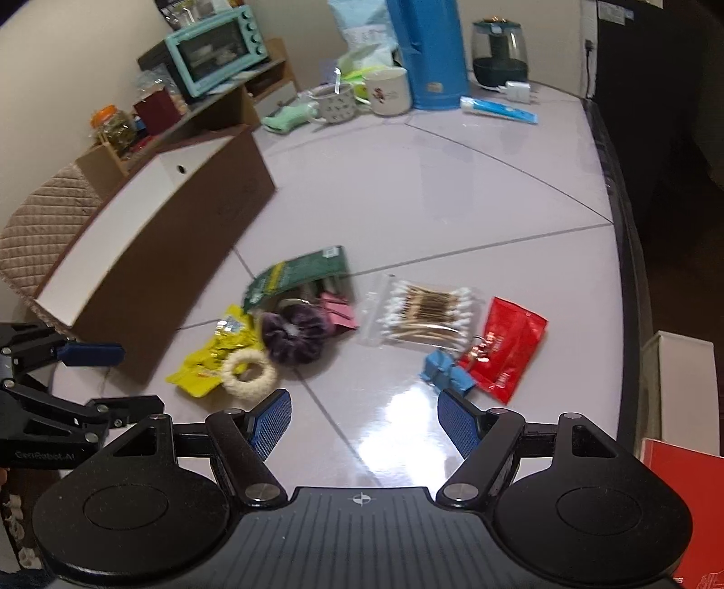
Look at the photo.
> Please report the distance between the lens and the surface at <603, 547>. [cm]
Somewhere near 3.4 cm.
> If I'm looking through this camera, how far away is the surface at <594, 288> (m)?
Close to 0.272 m.
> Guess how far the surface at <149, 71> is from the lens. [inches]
Around 31.9 in.
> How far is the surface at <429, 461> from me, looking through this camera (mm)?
Its depth is about 228 mm.
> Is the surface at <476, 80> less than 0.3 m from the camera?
no
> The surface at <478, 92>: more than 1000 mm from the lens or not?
no
